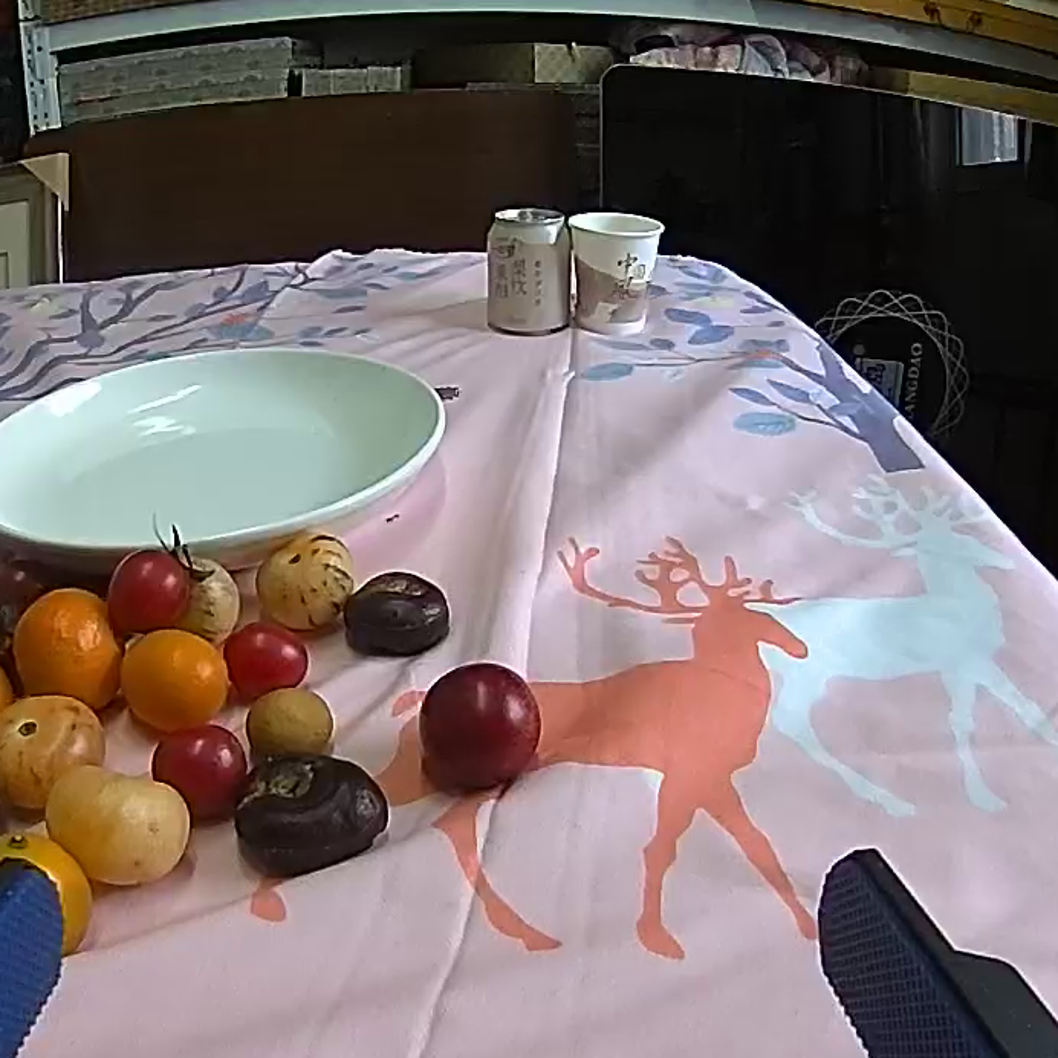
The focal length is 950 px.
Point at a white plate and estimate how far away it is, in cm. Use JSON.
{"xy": [231, 450], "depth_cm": 51.2}
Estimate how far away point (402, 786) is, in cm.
30.5
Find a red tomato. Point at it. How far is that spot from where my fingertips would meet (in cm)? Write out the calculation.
Where the fingertips would meet: pixel (454, 858), depth ~ 12.9 cm
Red tomato: pixel (197, 760), depth ~ 28.7 cm
Forward = object depth - fingertip depth = 28.7 - 12.9 = 15.8 cm
Right of the fingertips ~ -7.9 cm
Down from the fingertips ~ 1.4 cm
Total distance = sqrt(forward**2 + right**2 + down**2) = sqrt(15.8**2 + (-7.9)**2 + 1.4**2) = 17.7 cm
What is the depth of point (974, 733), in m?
0.30
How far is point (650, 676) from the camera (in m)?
0.34
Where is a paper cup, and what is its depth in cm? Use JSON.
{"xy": [613, 243], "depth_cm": 64.9}
